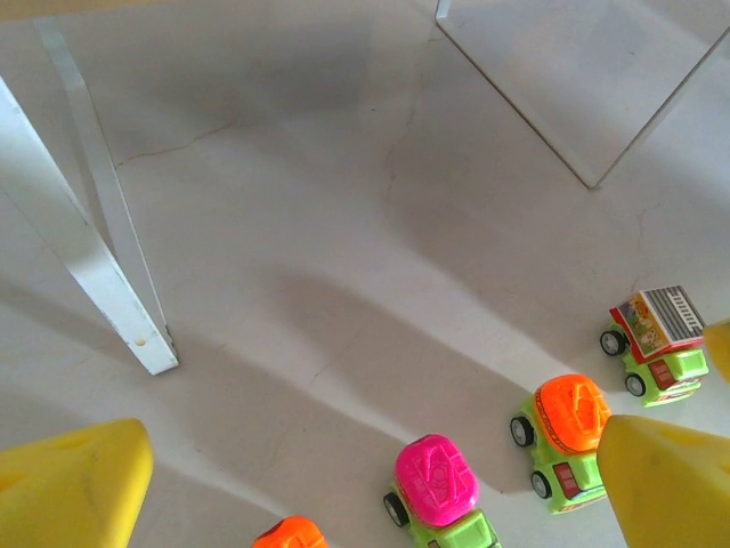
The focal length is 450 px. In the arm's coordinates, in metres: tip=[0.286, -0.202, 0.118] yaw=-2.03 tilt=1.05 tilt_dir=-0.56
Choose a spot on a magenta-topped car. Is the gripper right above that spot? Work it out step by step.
Magenta-topped car: pixel (431, 497)
Going straight down, the gripper lands at: (330, 504)
Error right in the image ≈ 0.032 m
Error up in the image ≈ -0.001 m
Image right, in the arm's axes = (cos(yaw), sin(yaw)) = (cos(-2.03), sin(-2.03)) = (-0.443, -0.896)
Image up, in the arm's axes = (-sin(yaw), cos(yaw)) = (0.896, -0.443)
Move = error right * image right + error up * image up = 0.032 * (-0.443, -0.896) + (-0.001) * (0.896, -0.443) = (-0.015, -0.028) m
New position = tip + move = (0.286, -0.202) + (-0.015, -0.028) = (0.271, -0.230) m
Distance to move = sqrt((-0.015)^2 + (-0.028)^2) = 0.032 m
Lined up (within 0.02 m)? 0.032 >= 0.02, so no
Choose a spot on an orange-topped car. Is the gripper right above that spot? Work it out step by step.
Orange-topped car: pixel (559, 422)
Going straight down, the gripper lands at: (330, 504)
Error right in the image ≈ 0.086 m
Error up in the image ≈ 0.026 m
Image right, in the arm's axes = (cos(yaw), sin(yaw)) = (cos(-2.03), sin(-2.03)) = (-0.443, -0.896)
Image up, in the arm's axes = (-sin(yaw), cos(yaw)) = (0.896, -0.443)
Move = error right * image right + error up * image up = 0.086 * (-0.443, -0.896) + 0.026 * (0.896, -0.443) = (-0.015, -0.089) m
New position = tip + move = (0.286, -0.202) + (-0.015, -0.089) = (0.271, -0.291) m
Distance to move = sqrt((-0.015)^2 + (-0.089)^2) = 0.090 m
Lined up (within 0.02 m)? 0.090 >= 0.02, so no
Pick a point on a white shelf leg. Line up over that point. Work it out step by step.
White shelf leg: pixel (34, 183)
Going straight down, the gripper lands at: (330, 504)
Error right in the image ≈ -0.078 m
Error up in the image ≈ 0.049 m
Image right, in the arm's axes = (cos(yaw), sin(yaw)) = (cos(-2.03), sin(-2.03)) = (-0.443, -0.896)
Image up, in the arm's axes = (-sin(yaw), cos(yaw)) = (0.896, -0.443)
Move = error right * image right + error up * image up = -0.078 * (-0.443, -0.896) + 0.049 * (0.896, -0.443) = (0.078, 0.048) m
New position = tip + move = (0.286, -0.202) + (0.078, 0.048) = (0.364, -0.154) m
Distance to move = sqrt(0.078^2 + 0.048^2) = 0.092 m
Lined up already (within 0.02 m)? 0.092 >= 0.02, so no
